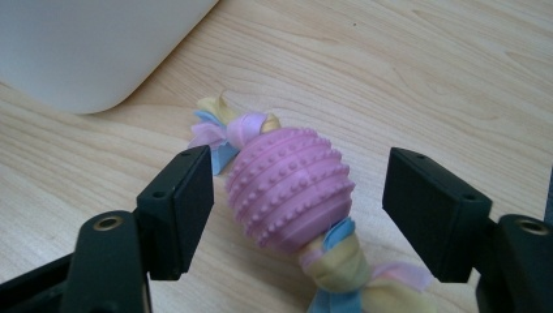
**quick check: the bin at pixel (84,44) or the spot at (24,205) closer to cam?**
the bin at pixel (84,44)

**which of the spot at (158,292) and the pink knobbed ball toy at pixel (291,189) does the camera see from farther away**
the spot at (158,292)

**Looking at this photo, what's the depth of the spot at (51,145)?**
16.4 centimeters

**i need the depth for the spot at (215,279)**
14.4 centimeters

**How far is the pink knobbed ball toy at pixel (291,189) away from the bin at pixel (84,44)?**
11.2 centimeters

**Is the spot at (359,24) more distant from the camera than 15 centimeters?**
yes

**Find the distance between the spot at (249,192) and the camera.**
11.6 centimeters

